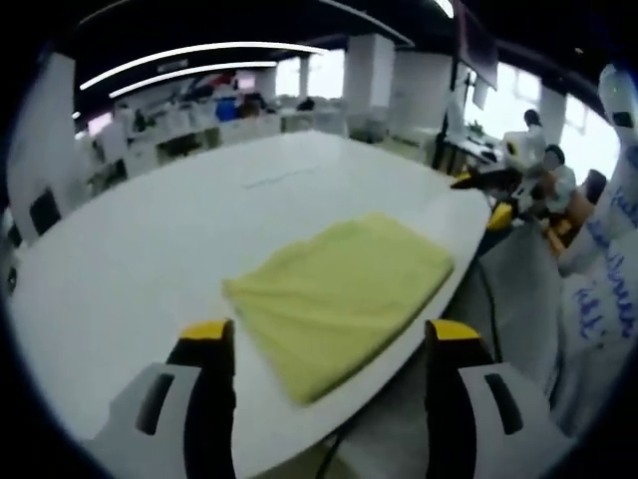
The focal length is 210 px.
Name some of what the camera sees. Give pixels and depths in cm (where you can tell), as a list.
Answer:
- garment (344, 294): 29.9 cm
- white table (131, 259)

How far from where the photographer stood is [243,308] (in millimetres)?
264

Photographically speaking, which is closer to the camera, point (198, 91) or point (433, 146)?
point (433, 146)

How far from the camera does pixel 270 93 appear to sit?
16.532ft

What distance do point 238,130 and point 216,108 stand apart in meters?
0.41

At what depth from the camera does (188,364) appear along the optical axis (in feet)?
0.20

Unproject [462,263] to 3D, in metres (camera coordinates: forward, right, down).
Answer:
(0.367, 0.275, 0.061)

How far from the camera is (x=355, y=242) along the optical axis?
0.40m

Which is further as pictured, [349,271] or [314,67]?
[314,67]

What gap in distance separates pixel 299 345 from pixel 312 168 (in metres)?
0.61

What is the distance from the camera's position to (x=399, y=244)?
1.295ft

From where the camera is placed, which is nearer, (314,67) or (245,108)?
(245,108)

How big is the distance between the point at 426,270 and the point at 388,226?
0.14 m

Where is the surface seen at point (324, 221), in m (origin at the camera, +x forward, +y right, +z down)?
(0.458, -0.006, -0.028)

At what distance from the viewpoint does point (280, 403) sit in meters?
0.17

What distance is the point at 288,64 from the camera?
4.67 m

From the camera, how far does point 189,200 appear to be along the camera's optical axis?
0.51 m

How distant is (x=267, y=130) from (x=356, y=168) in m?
2.04
